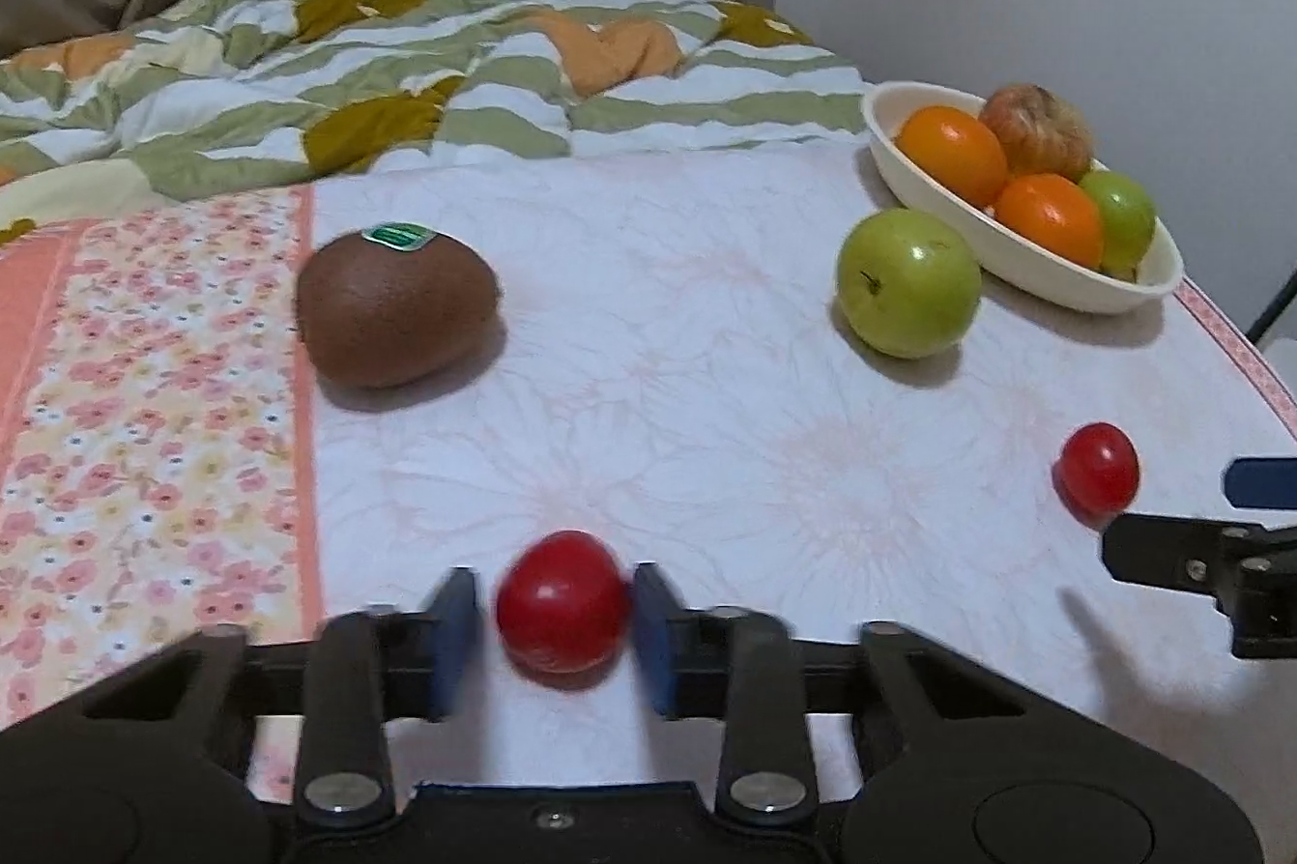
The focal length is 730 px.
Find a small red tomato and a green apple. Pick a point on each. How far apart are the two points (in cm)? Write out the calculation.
Small red tomato: pixel (560, 609), depth: about 14.2 cm
Green apple: pixel (908, 277), depth: about 21.4 cm
Difference in the image plane: about 14.3 cm
Depth difference = 21.4 - 14.2 = 7.2 cm
Straight-line distance = sqrt(difference in the image plane^2 + depth difference^2) = sqrt(14.3^2 + 7.2^2) = 16.0 cm
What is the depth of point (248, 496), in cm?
18.8
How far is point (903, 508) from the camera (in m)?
0.199
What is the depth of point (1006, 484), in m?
0.207
